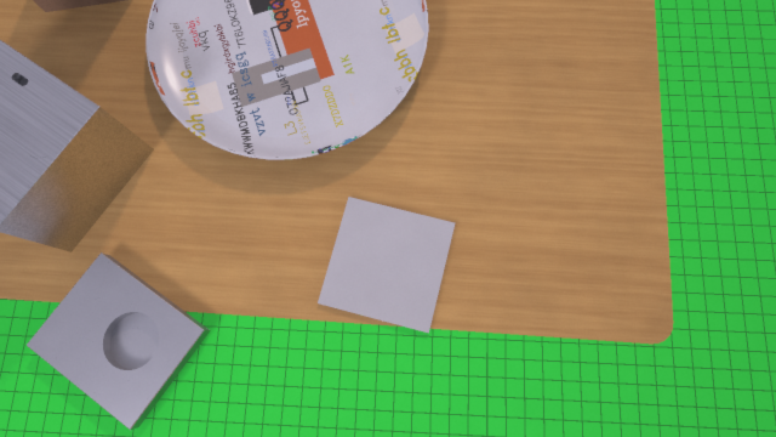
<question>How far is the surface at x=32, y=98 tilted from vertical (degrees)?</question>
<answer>90°</answer>
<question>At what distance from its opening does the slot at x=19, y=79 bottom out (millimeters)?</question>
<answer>7 millimeters</answer>
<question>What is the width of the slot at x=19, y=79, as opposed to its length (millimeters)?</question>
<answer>5 millimeters</answer>
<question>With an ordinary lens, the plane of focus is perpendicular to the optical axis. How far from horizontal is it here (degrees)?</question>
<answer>14°</answer>
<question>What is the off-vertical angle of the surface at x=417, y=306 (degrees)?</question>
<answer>90°</answer>
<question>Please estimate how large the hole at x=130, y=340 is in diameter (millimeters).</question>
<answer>36 millimeters</answer>
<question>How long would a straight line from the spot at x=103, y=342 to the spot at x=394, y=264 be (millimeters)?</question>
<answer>192 millimeters</answer>
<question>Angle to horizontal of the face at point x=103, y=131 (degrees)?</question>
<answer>90°</answer>
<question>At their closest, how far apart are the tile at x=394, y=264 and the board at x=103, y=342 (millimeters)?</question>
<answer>72 millimeters</answer>
